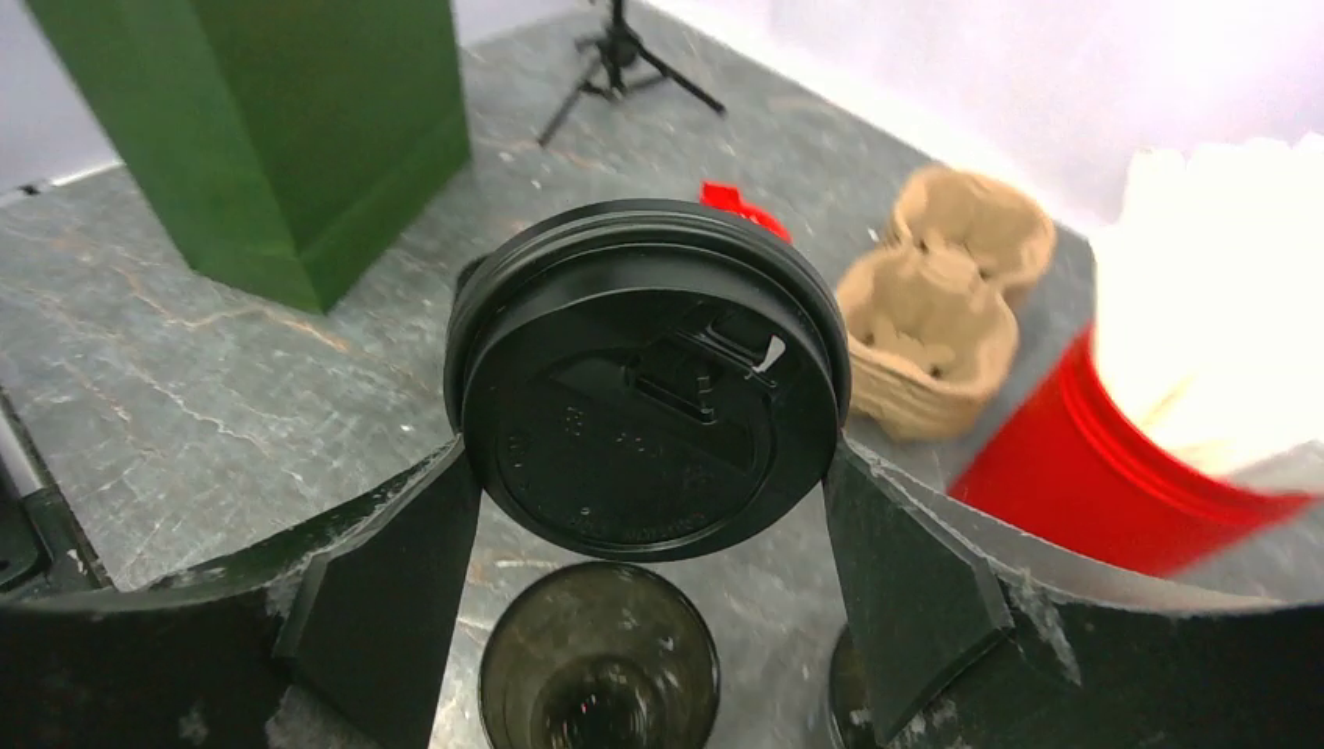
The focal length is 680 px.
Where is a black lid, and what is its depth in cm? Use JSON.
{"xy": [650, 365], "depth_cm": 12.5}
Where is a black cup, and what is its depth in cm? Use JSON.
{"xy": [600, 656], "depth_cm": 25.3}
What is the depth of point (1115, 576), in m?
0.075
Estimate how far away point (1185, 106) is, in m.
0.521
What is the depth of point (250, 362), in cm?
43.5
